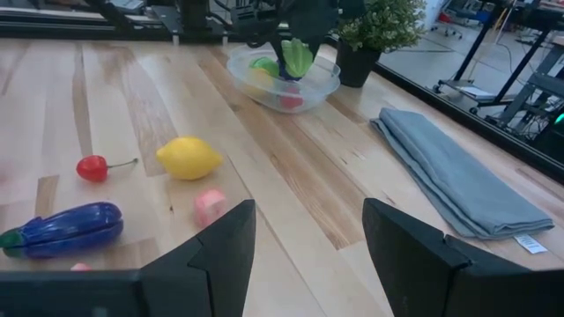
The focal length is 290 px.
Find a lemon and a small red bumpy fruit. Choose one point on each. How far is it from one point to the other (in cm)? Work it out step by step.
Lemon: at (189, 158), depth ≈ 26.9 cm
Small red bumpy fruit: at (92, 167), depth ≈ 25.7 cm
Difference in the image plane ≈ 8.4 cm
Depth difference = 26.9 - 25.7 = 1.2 cm
Distance = √(difference in the image plane² + depth difference²) = √(8.4² + 1.2²) = 8.5 cm
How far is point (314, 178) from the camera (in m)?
0.330
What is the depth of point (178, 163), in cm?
26.8
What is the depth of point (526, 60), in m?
2.776
